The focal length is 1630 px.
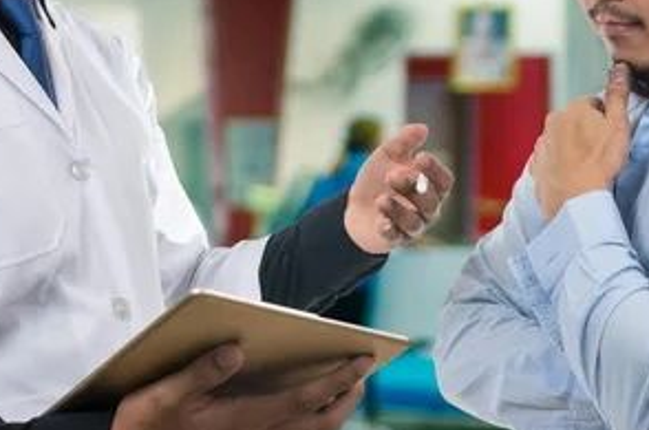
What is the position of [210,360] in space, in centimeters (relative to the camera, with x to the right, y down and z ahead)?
(-7, 10, 107)

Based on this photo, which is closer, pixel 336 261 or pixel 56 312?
pixel 56 312

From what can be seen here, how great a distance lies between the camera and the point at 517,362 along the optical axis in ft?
4.71

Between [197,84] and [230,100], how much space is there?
0.70 metres

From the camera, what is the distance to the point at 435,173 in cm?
160

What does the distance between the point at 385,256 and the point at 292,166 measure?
5263 mm

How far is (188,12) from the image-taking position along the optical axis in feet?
17.7

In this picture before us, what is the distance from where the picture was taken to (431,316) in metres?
4.78

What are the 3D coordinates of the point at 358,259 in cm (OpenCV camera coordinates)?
(3, 4, 159)

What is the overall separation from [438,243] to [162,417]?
158 inches

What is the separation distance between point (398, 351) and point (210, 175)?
515 centimetres

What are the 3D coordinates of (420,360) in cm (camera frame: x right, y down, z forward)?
(28, 43, 483)

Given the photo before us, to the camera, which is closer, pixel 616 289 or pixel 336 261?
pixel 616 289

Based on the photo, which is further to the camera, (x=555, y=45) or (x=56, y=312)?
(x=555, y=45)

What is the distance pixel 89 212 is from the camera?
137cm

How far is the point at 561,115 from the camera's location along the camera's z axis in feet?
4.38

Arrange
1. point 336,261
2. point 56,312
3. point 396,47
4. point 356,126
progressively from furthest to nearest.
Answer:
1. point 396,47
2. point 356,126
3. point 336,261
4. point 56,312

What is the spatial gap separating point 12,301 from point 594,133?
0.49m

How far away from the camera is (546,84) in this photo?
5.42m

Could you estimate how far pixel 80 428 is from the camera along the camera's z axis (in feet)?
3.67

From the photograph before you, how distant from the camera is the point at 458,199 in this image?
7096mm

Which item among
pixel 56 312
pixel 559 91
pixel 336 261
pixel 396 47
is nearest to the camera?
pixel 56 312

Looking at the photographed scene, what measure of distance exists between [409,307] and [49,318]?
354 centimetres
